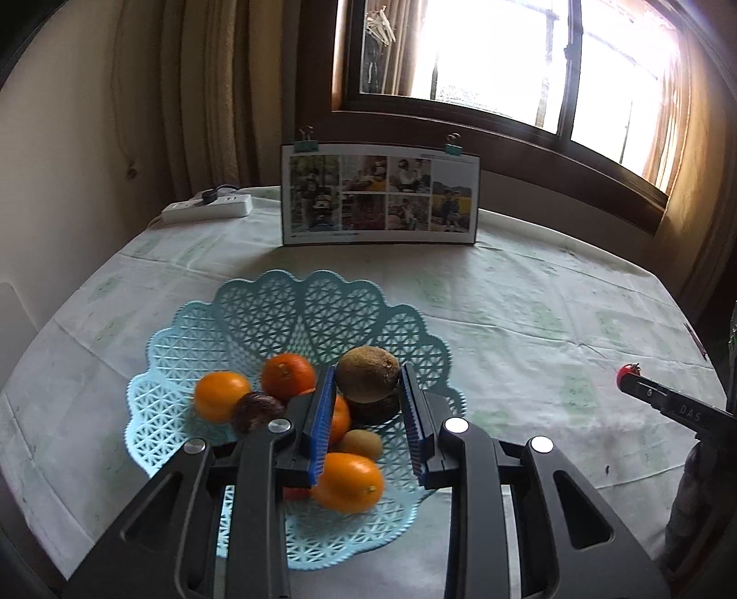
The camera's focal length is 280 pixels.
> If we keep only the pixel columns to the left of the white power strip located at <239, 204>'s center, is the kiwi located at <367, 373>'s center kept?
no
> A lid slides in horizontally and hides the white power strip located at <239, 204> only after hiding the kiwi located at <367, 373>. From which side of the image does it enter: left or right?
right
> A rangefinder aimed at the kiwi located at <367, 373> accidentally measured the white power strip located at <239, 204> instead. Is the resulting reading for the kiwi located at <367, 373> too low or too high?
too high
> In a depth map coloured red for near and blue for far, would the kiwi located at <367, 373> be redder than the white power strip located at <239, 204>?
yes
